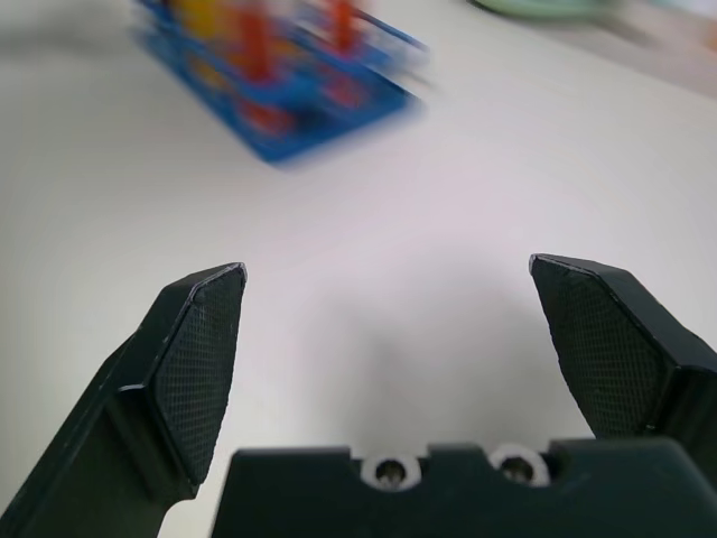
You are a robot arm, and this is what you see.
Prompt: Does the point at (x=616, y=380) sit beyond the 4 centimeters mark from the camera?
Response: Yes.

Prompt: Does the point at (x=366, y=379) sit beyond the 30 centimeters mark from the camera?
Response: No.

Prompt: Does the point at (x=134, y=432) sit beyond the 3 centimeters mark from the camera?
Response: Yes.

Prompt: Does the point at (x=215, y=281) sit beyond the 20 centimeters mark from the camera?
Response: No.

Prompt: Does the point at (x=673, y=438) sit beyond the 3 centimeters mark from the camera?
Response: Yes.

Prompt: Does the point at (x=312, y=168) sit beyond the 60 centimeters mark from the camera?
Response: No.

